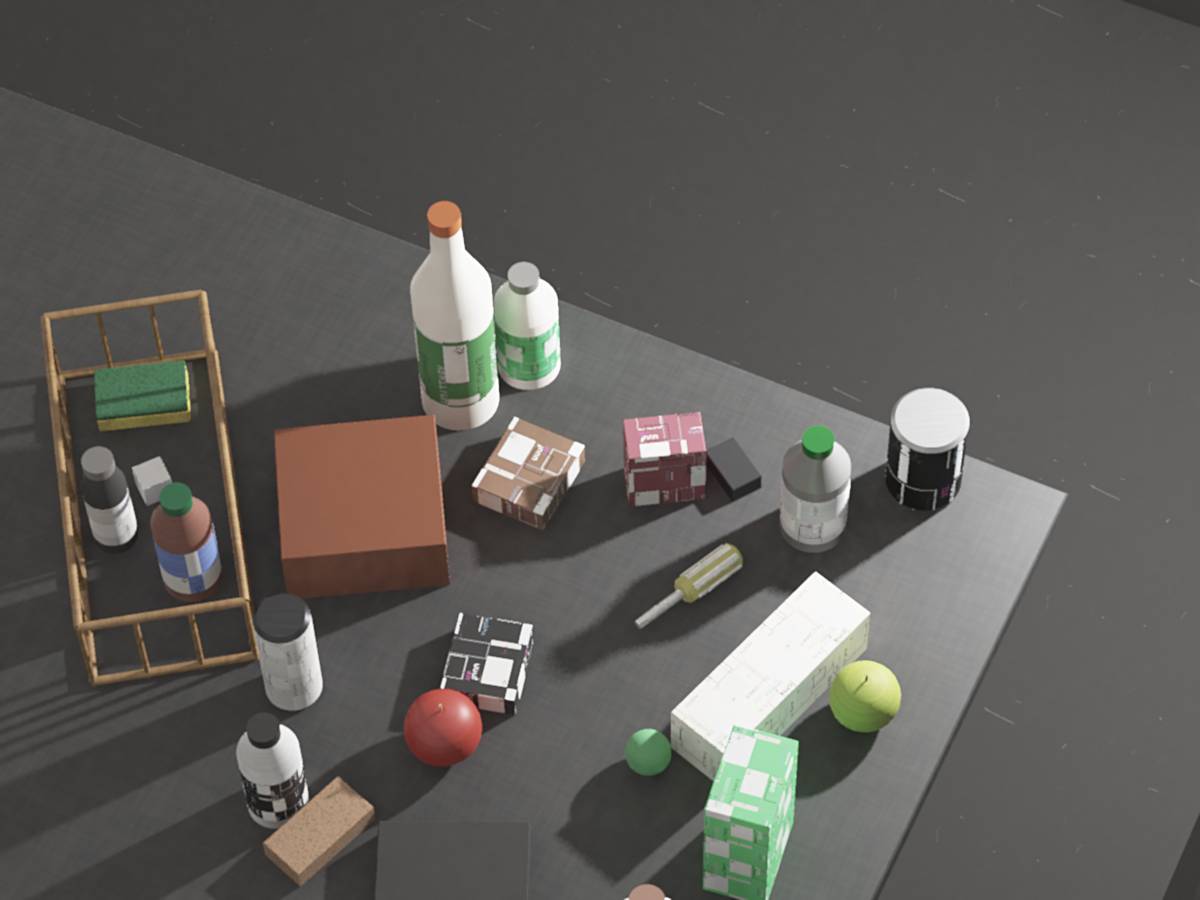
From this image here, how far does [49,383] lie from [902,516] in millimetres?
830

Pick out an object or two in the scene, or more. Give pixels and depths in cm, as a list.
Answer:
- box (361, 507): 329.2 cm

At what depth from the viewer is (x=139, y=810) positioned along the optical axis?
3.20 meters

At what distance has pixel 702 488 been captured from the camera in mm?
3363

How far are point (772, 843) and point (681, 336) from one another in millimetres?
1372

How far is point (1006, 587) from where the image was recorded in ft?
10.89

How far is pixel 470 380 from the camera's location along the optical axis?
336.1cm

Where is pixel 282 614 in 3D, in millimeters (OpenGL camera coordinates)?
(-288, -149, -3160)

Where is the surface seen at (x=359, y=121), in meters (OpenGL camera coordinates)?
(-0.314, 0.428, -4.538)

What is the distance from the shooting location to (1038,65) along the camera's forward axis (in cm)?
457.1

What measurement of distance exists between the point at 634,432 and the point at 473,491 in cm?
17.1

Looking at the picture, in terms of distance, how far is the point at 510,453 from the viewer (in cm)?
337.8

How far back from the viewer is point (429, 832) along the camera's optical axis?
315.7 cm

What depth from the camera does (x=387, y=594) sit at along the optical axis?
3.33m

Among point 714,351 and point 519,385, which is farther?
point 714,351

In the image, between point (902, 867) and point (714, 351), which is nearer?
point (902, 867)

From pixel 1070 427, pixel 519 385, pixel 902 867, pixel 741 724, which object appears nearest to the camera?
pixel 741 724

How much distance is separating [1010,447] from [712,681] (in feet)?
3.76
